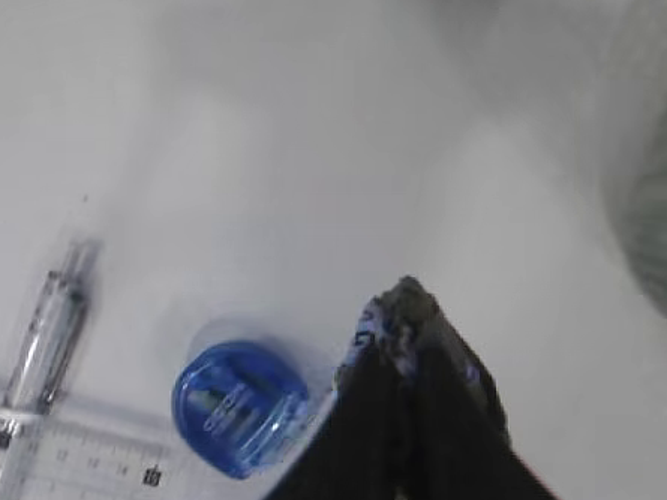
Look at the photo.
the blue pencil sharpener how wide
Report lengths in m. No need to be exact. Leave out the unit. 0.04
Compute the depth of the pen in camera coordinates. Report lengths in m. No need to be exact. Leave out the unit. 0.24
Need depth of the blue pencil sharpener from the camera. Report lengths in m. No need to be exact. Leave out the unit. 0.24
